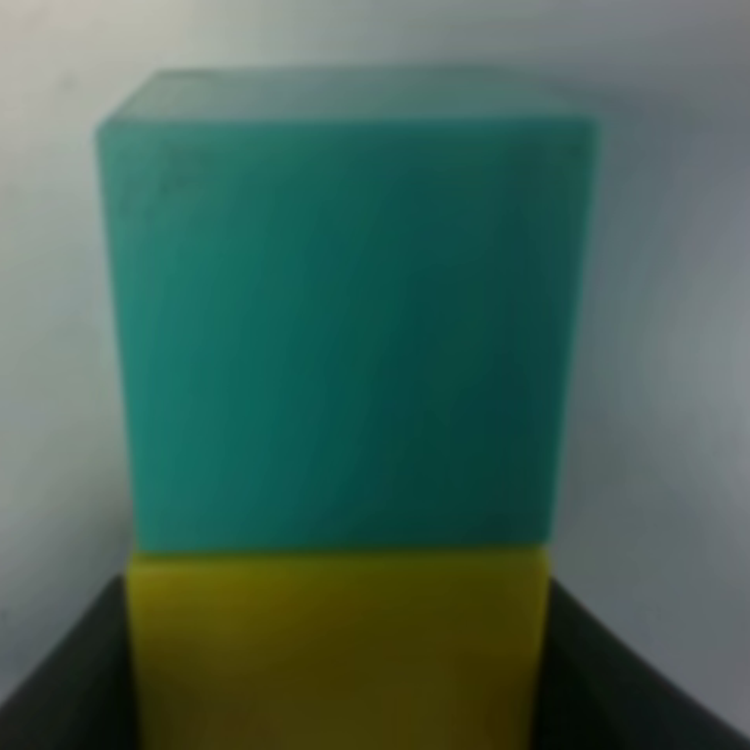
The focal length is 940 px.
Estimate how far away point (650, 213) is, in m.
0.12
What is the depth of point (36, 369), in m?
0.12
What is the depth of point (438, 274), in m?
0.09
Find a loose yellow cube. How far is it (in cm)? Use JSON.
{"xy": [338, 641], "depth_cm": 10.2}
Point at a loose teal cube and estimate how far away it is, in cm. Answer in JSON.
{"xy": [346, 313], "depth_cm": 8.7}
